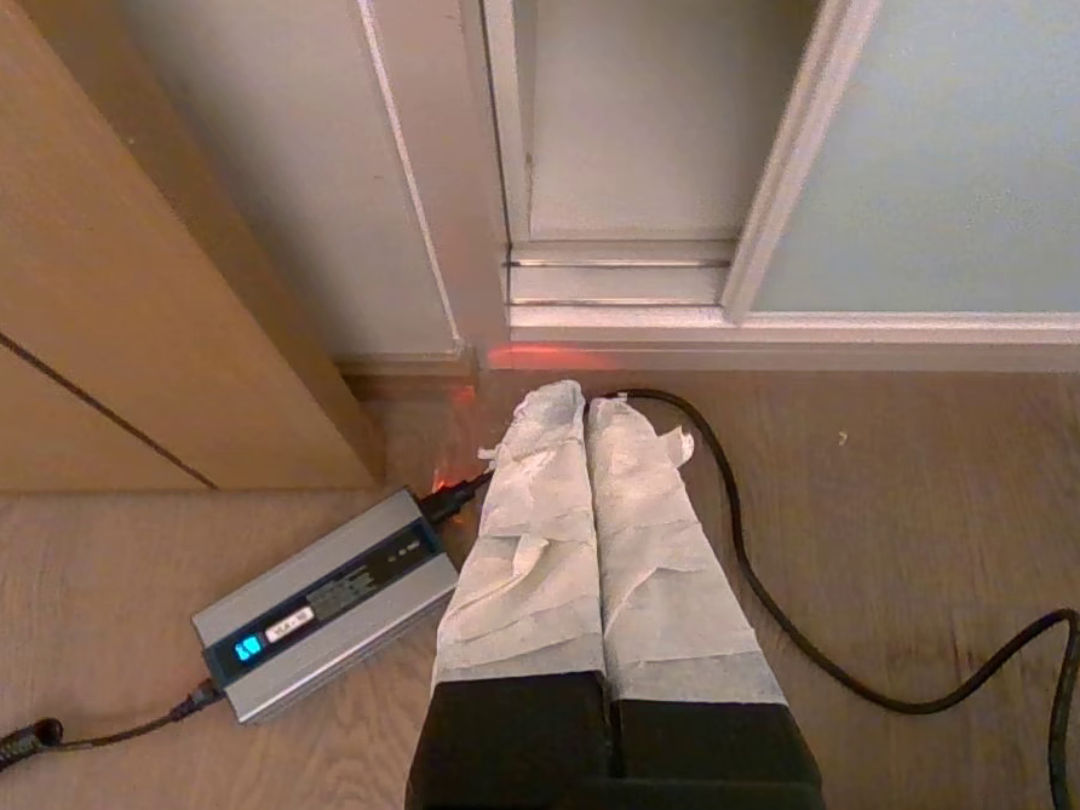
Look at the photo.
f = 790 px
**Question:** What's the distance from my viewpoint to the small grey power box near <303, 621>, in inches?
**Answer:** 26.3 inches, roughly.

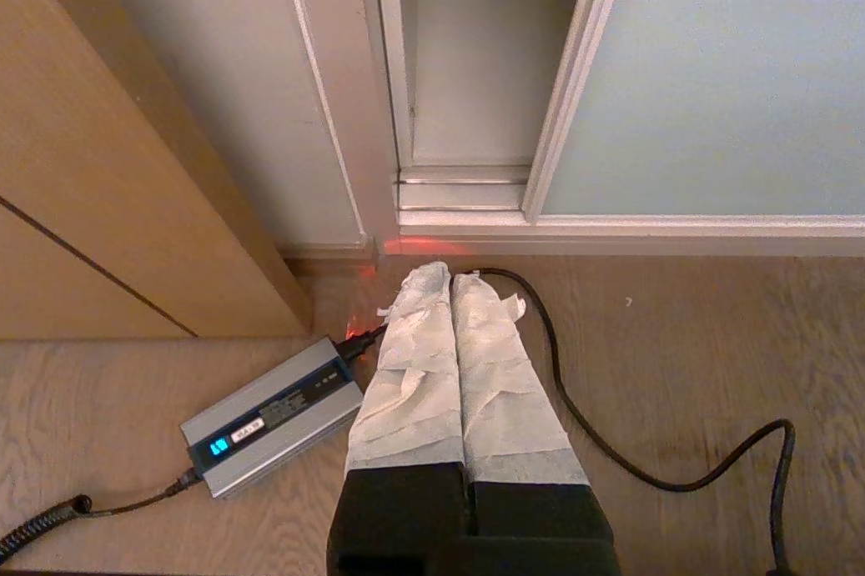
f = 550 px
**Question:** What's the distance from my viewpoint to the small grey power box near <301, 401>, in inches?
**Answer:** 26.7 inches, roughly.

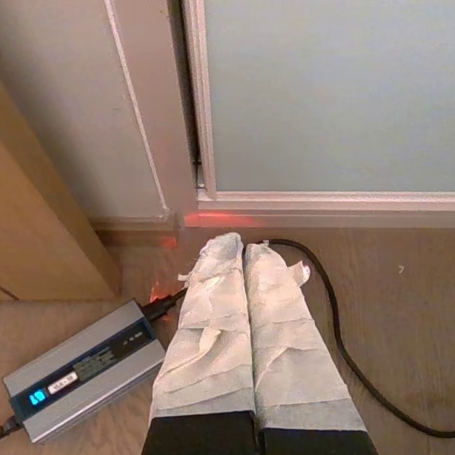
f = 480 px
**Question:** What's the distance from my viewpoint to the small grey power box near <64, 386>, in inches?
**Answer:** 26.3 inches, roughly.

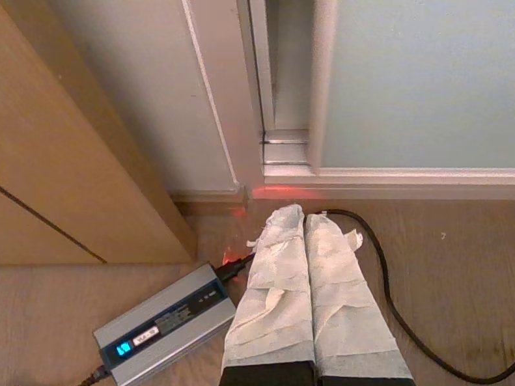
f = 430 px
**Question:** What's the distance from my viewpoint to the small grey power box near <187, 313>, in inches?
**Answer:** 26.7 inches, roughly.

